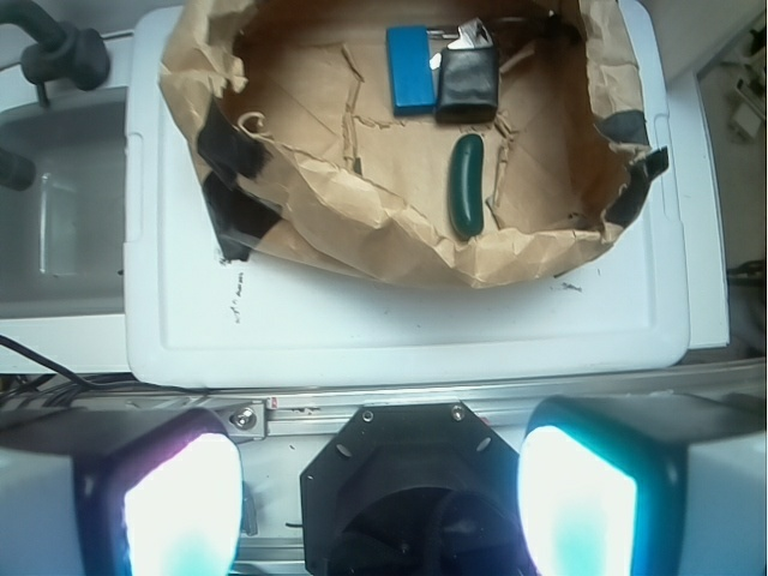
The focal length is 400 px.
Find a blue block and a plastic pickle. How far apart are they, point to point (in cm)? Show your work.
Blue block: at (408, 67), depth ~ 28.1 cm
Plastic pickle: at (468, 185), depth ~ 27.4 cm
Gap in the image plane ~ 9.7 cm
Depth gap = 28.1 - 27.4 = 0.7 cm
Distance = sqrt(gap in the image plane**2 + depth gap**2) = sqrt(9.7**2 + 0.7**2) = 9.7 cm
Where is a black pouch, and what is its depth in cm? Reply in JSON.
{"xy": [468, 88], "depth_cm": 27.0}
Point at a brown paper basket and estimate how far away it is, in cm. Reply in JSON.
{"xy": [361, 217], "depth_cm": 18.9}
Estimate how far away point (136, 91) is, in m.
0.302
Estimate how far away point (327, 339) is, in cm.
28.8
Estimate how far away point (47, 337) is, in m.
0.308
